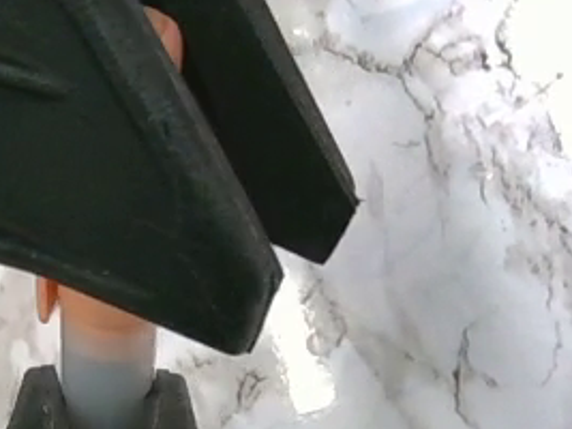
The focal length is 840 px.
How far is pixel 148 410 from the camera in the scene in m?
0.120

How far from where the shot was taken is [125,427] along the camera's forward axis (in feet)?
0.382

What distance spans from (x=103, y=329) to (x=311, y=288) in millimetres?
177

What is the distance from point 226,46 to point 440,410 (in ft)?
0.589

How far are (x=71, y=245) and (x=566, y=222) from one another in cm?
20.1

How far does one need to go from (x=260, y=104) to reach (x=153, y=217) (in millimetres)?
30

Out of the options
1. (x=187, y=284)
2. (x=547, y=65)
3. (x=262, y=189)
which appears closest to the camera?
(x=187, y=284)

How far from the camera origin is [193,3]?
117 millimetres

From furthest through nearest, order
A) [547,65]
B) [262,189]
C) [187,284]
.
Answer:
[547,65] > [262,189] > [187,284]

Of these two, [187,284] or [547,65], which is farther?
[547,65]

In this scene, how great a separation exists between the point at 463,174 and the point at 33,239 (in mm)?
201

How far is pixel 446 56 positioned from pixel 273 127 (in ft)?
0.614

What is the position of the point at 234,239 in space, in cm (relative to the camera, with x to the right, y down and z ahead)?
(-0.6, 0.3, 9.6)

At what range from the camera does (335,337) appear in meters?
0.283

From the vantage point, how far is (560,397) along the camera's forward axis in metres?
0.257

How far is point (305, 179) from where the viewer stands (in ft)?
0.398

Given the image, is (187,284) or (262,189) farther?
(262,189)

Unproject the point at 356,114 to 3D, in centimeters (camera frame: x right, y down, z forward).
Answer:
(2.3, -3.4, 30.0)

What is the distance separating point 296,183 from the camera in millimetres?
122

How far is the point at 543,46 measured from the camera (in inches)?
11.23

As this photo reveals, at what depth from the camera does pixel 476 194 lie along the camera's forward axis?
28.0 centimetres

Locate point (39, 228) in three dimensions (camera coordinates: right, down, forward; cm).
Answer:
(-3.0, 0.2, 10.1)
